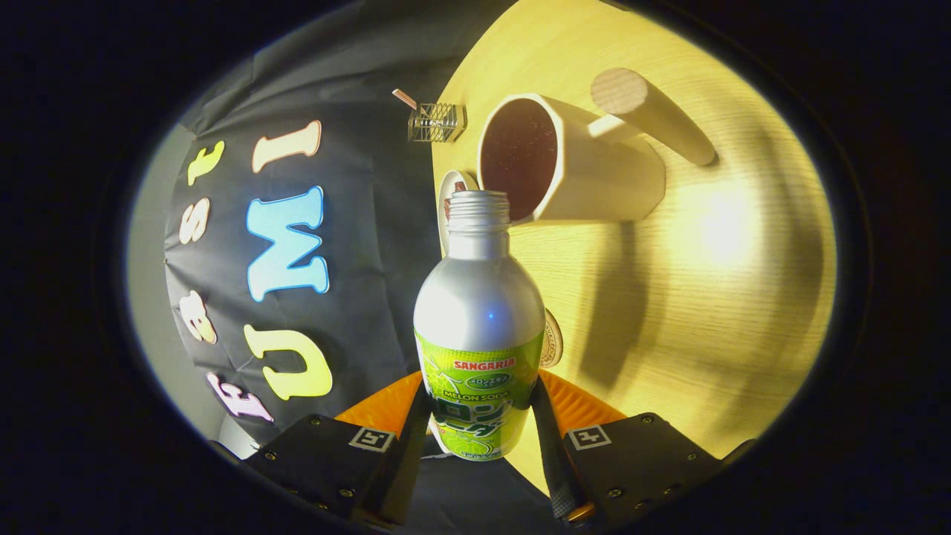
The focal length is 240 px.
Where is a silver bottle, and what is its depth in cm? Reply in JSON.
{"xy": [480, 309], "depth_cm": 9.1}
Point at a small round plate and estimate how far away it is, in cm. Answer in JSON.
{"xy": [457, 180], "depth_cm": 43.6}
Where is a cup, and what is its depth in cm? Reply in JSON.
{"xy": [615, 172], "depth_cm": 10.6}
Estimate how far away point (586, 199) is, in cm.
11.5
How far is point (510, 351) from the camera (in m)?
0.093
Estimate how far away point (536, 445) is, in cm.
34.9
